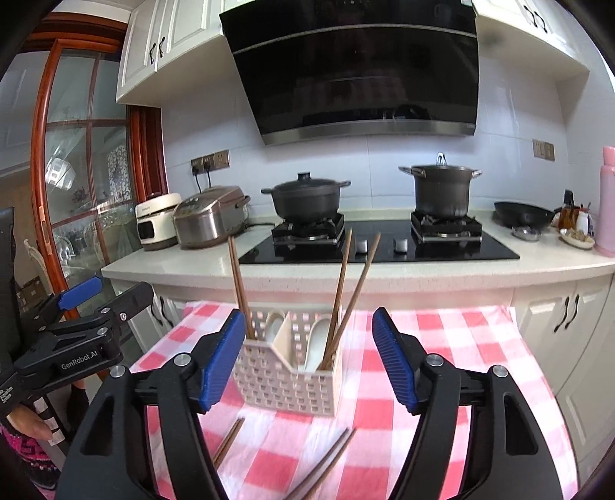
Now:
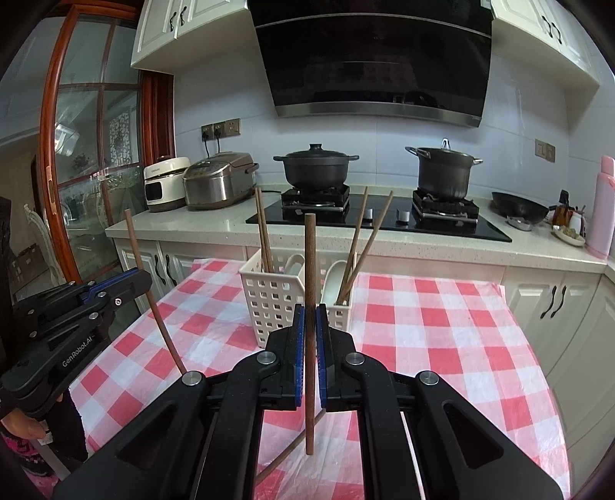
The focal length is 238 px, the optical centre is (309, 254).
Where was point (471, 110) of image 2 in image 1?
[465, 117]
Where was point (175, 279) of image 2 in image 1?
[171, 320]
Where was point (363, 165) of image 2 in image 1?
[357, 188]
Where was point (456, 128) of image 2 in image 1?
[450, 139]
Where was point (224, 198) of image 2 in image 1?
[215, 236]
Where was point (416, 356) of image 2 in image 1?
hidden
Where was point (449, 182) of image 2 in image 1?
[448, 200]
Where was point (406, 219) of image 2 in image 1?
[404, 249]
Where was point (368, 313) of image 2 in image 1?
[365, 361]
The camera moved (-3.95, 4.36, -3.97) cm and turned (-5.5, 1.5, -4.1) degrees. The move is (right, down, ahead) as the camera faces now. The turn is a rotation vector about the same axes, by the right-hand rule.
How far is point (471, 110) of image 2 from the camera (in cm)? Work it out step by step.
Match in image 1: (465, 117)
Lens distortion: too large to triangulate
Depth by eye ≈ 67.5 cm
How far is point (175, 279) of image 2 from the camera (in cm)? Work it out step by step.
Match in image 1: (171, 320)
Lens distortion: too large to triangulate
Depth by eye ≈ 81.0 cm
